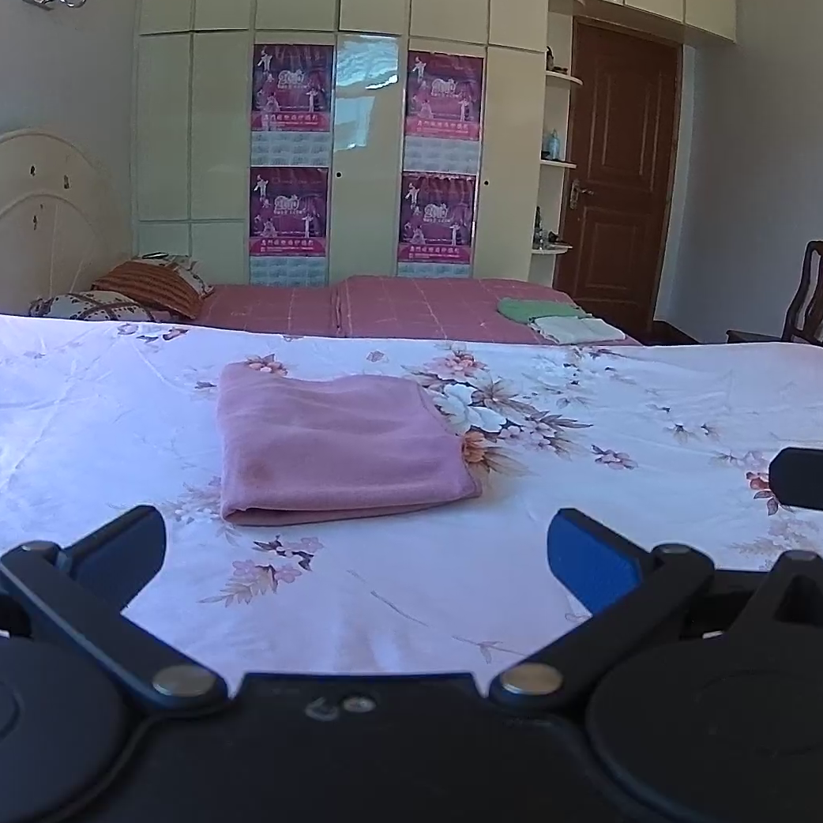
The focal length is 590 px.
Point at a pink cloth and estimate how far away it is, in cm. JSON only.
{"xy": [332, 450], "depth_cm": 57.4}
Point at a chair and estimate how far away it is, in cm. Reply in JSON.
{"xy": [818, 304], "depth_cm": 222.1}
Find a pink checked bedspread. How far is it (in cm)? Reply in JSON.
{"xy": [415, 308], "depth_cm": 205.5}
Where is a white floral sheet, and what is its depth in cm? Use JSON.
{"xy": [20, 438], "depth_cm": 58.9}
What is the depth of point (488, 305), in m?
2.139
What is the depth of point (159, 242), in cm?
278.0
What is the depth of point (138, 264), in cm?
209.6
